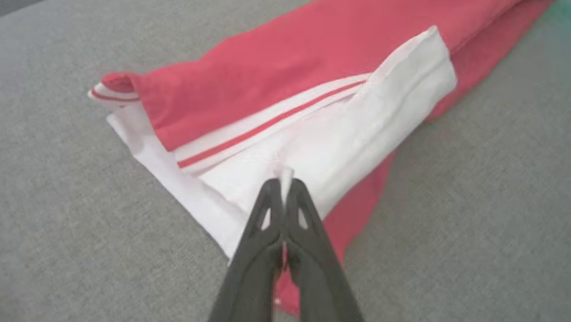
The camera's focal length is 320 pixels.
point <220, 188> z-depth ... 15.8 cm
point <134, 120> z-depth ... 18.4 cm
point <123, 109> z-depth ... 18.1 cm
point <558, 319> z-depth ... 18.0 cm
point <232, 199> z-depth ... 15.0 cm
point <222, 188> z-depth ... 15.7 cm
